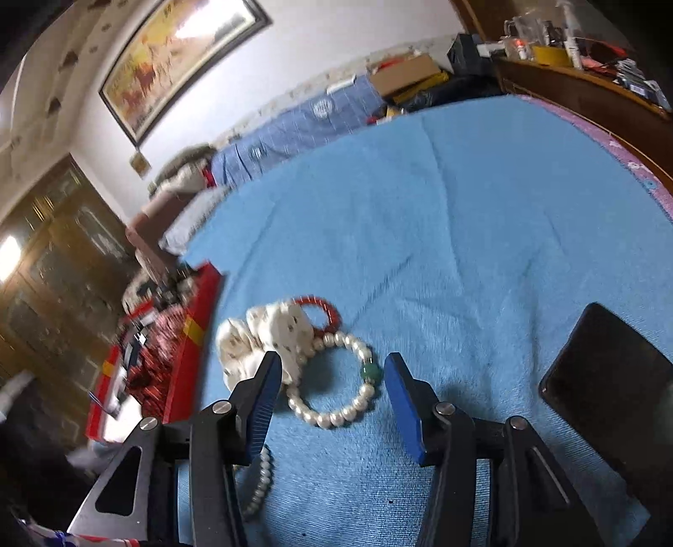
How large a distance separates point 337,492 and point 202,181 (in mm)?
2298

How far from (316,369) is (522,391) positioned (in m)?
0.14

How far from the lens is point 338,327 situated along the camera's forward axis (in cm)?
20.4

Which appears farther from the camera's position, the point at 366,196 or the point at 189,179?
the point at 189,179

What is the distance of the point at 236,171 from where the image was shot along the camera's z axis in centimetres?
172.6

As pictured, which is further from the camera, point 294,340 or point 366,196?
point 366,196

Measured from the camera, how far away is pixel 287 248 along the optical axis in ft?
1.06

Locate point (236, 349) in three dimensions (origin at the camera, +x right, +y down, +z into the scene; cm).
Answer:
(-7.6, 4.8, 19.4)

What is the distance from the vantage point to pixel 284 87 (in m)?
1.42

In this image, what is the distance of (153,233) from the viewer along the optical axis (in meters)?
1.50

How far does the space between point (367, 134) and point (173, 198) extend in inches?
69.98

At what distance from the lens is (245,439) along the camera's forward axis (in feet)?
0.22

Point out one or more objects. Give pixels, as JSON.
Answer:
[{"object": "pearl bracelet", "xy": [336, 378]}, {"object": "red bead bracelet", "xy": [326, 306]}, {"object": "dark phone", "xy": [609, 378]}, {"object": "framed painting", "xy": [176, 58]}]

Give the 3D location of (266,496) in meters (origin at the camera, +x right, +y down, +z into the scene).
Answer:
(-0.045, 0.143, 0.131)

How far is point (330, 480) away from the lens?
12.6 cm

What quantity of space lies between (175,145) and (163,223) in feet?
3.27

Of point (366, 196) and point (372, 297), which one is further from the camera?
point (366, 196)

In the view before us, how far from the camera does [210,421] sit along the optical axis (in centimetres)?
7.0
